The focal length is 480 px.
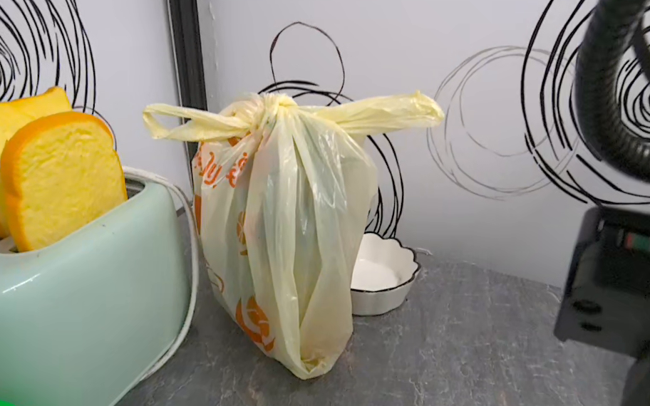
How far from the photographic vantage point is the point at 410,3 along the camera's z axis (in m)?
0.68

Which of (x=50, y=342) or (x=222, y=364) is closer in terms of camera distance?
(x=50, y=342)

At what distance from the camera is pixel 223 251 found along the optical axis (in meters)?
0.47

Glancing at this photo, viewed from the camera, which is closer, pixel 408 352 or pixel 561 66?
pixel 408 352

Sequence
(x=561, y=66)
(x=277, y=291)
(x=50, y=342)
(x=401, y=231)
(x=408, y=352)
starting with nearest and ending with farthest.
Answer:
(x=50, y=342), (x=277, y=291), (x=408, y=352), (x=561, y=66), (x=401, y=231)

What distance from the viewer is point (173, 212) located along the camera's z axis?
19.42 inches

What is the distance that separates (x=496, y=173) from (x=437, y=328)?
0.824 feet

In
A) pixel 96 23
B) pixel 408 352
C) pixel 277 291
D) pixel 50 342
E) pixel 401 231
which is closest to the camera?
pixel 50 342

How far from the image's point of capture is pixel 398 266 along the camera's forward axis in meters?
0.64

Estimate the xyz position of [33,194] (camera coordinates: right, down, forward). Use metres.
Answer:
(-0.216, -0.002, 0.375)

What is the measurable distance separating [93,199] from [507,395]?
1.429 feet

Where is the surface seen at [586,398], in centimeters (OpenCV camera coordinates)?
(28.0, 19.5, 46.7)

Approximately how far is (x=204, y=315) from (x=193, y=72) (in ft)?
1.33

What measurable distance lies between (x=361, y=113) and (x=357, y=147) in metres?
0.03

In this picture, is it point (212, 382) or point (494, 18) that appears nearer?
point (212, 382)

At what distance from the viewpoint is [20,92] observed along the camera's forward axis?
0.60m

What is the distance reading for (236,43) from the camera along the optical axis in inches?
31.43

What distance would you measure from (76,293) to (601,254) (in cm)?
37.9

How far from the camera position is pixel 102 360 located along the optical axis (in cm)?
41.3

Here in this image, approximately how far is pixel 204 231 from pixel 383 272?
26.5 cm

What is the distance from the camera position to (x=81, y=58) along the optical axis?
2.184 ft

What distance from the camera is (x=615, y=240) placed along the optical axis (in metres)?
0.13

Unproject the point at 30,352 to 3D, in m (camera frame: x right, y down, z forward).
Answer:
(-0.221, 0.107, 0.357)
